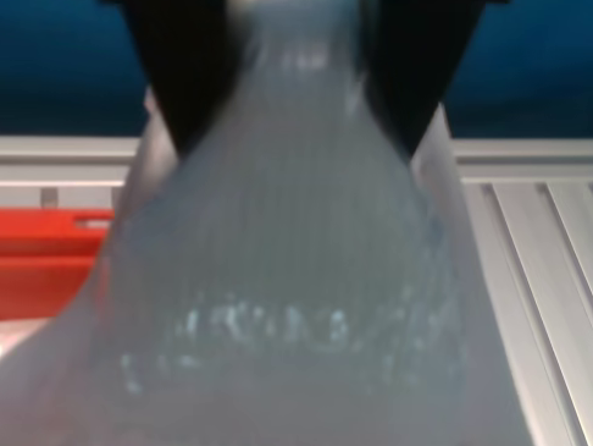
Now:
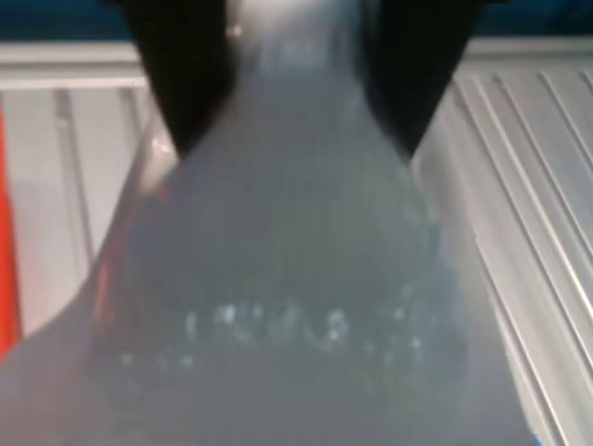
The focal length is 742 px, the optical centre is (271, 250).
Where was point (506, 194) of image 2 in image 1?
out of view
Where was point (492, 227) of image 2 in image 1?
out of view
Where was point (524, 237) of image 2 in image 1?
out of view
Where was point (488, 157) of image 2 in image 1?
out of view
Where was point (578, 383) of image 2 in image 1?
out of view
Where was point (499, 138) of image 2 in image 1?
out of view
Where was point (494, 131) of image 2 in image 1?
out of view
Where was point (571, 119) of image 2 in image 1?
out of view
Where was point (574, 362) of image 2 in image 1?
out of view
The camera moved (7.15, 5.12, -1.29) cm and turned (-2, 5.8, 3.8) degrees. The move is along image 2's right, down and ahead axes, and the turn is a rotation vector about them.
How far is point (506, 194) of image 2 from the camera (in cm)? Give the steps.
Same point in image 1: out of view, so can't triangulate
Depth ≈ 50.9 cm
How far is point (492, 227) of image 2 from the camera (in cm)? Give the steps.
Same point in image 1: out of view, so can't triangulate
Depth ≈ 49.0 cm
